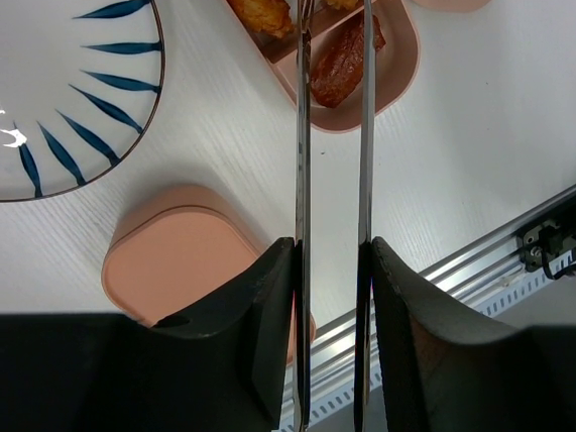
<question>How distant is the striped plate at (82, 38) from the gripper fingertips? Measure in centimetres. Reply in plain English.</question>
<answer>My estimate: 21.5 centimetres.</answer>
<question>How distant is the food at (258, 5) from the gripper fingertips? Measure in centimetres. Reply in plain English.</question>
<answer>It's 17.1 centimetres.</answer>
